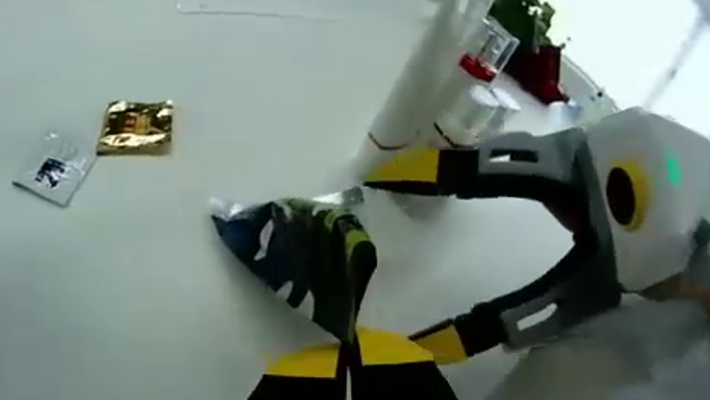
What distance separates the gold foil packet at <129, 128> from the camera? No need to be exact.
227 mm
